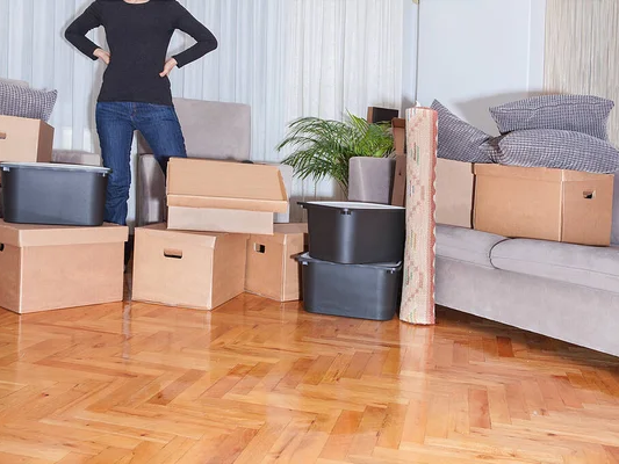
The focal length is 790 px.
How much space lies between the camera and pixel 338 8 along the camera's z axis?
222 inches

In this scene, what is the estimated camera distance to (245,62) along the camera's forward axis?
5.36 m

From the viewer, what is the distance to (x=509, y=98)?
449 centimetres

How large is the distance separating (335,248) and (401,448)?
55.2 inches

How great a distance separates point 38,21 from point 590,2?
3.34 m

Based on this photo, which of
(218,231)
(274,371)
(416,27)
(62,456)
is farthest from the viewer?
(416,27)

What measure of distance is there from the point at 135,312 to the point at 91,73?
231cm

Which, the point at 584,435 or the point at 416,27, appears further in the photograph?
the point at 416,27

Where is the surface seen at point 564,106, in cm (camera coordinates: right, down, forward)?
(92, -46, 286)

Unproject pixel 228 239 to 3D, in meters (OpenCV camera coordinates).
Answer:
(-0.33, 0.03, 3.21)

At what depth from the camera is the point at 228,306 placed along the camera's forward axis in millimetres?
3201

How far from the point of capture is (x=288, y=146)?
5542 mm

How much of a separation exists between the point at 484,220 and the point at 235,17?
2.96m

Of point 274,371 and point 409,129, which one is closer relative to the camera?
point 274,371

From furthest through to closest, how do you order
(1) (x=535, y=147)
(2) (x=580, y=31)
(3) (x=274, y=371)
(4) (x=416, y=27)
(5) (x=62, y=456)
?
(4) (x=416, y=27) > (2) (x=580, y=31) > (1) (x=535, y=147) > (3) (x=274, y=371) > (5) (x=62, y=456)

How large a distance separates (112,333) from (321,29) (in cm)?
350

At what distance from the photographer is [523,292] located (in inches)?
102

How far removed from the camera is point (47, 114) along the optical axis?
12.5 feet

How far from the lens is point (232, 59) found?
17.4 feet

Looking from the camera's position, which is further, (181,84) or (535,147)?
(181,84)

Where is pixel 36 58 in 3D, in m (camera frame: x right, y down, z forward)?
(-1.59, -1.01, 4.65)

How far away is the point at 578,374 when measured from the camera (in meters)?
2.38

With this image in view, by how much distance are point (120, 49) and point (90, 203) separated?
2.62 feet
